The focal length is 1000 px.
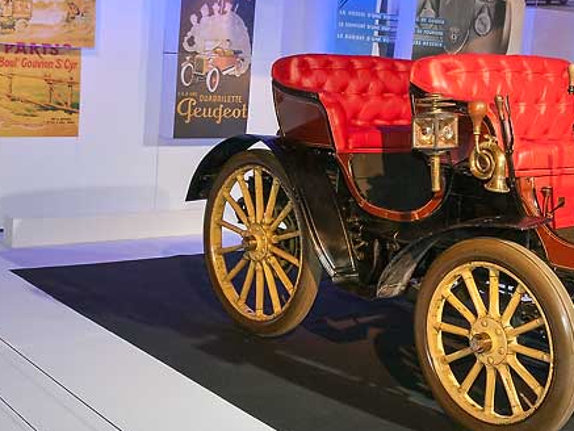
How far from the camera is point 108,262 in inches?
221

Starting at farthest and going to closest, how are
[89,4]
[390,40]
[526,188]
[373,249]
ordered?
[390,40] → [89,4] → [373,249] → [526,188]

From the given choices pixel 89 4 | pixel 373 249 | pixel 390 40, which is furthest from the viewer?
pixel 390 40

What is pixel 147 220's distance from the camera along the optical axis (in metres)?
6.34

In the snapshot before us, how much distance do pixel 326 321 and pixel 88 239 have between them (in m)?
2.05

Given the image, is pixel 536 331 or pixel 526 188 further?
pixel 536 331

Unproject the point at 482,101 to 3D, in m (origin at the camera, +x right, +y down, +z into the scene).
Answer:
(0.64, -0.37, 3.30)

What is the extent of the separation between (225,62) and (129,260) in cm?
182

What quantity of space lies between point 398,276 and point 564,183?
0.67 m

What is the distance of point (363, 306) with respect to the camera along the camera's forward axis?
192 inches

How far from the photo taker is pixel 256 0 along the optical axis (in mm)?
6988

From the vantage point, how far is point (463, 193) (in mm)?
3483

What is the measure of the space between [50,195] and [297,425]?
3.49 meters

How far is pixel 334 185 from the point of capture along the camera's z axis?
4.08 meters

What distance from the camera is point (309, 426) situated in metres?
3.33

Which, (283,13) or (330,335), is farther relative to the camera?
(283,13)

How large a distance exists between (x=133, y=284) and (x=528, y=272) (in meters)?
2.59

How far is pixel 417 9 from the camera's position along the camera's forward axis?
7579 millimetres

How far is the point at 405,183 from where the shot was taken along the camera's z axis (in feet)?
13.8

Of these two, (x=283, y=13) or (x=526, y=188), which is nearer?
(x=526, y=188)

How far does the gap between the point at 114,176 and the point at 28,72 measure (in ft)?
3.00

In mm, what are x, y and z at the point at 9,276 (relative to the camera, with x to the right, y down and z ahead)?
(-1425, 314, 5126)

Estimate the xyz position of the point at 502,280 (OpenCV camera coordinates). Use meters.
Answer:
(0.75, 0.23, 3.45)
